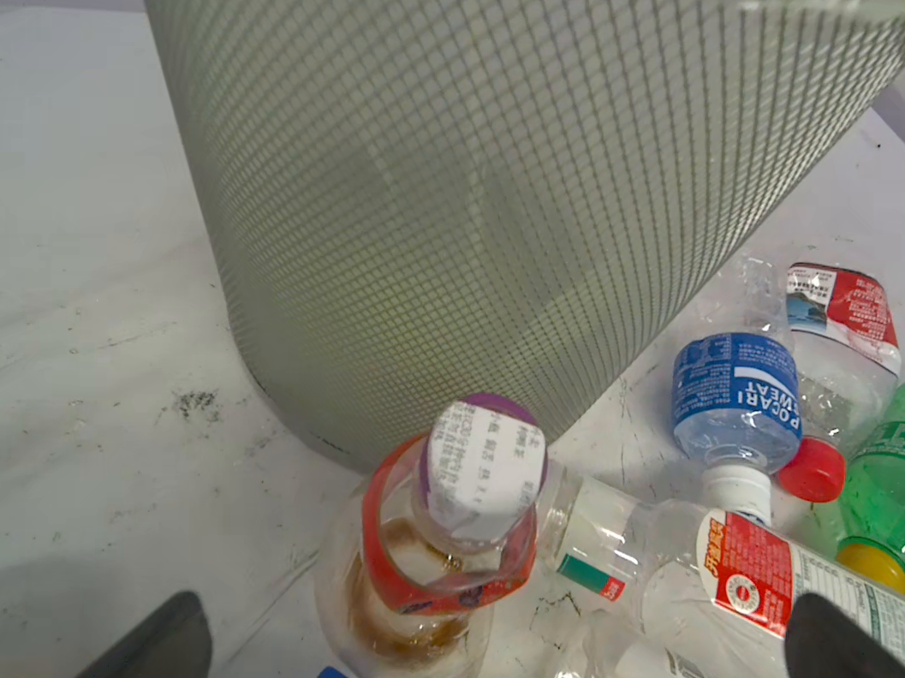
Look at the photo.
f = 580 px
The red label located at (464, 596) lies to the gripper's left.
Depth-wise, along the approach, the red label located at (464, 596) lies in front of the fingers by 5.4 cm.
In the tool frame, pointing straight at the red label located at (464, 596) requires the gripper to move down.
